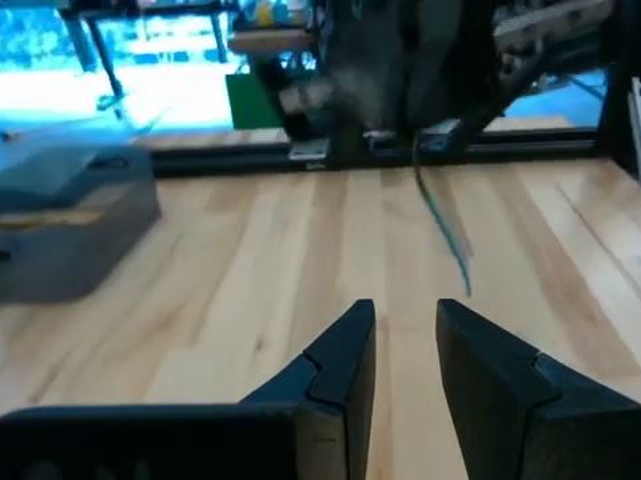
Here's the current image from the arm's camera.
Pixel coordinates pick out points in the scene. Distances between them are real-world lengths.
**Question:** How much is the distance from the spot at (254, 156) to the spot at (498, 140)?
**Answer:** 13.8 inches

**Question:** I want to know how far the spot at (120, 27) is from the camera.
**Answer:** 143.5 inches

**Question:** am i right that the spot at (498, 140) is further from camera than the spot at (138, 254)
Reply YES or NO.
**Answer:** YES

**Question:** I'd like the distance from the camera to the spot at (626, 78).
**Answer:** 20.0 inches

